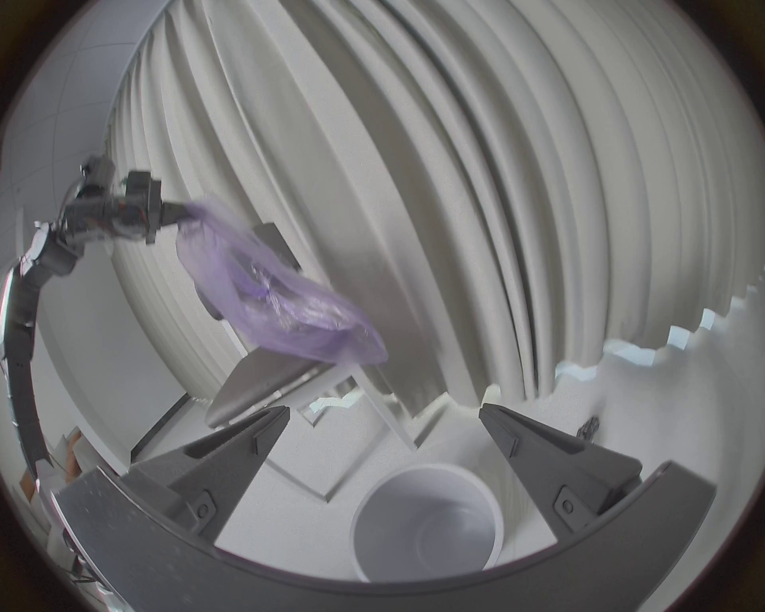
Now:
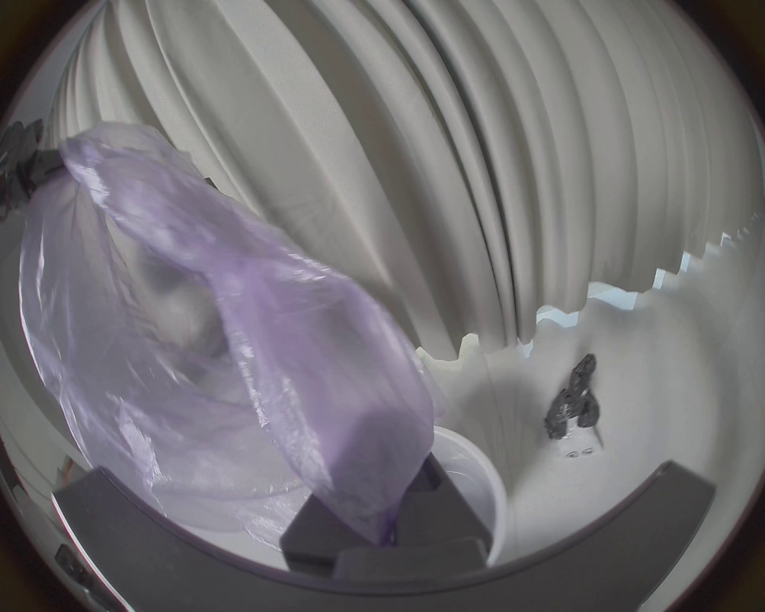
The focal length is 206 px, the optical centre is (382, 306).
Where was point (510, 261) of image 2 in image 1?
[532, 323]
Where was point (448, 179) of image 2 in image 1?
[481, 255]
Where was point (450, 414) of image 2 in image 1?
[468, 459]
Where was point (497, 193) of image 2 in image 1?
[522, 266]
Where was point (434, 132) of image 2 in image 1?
[472, 216]
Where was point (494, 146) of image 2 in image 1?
[521, 227]
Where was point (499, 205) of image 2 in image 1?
[523, 276]
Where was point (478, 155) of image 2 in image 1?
[507, 236]
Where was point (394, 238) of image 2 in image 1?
[432, 299]
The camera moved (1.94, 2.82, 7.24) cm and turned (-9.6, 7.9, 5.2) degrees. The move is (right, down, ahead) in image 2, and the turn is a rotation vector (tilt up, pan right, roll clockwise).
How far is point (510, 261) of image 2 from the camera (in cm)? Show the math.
Same point in image 1: (532, 323)
Lens distortion: too large to triangulate
Depth ≈ 35.5 cm
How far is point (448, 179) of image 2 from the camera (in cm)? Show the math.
Same point in image 1: (481, 255)
Lens distortion: too large to triangulate
Depth ≈ 27.6 cm
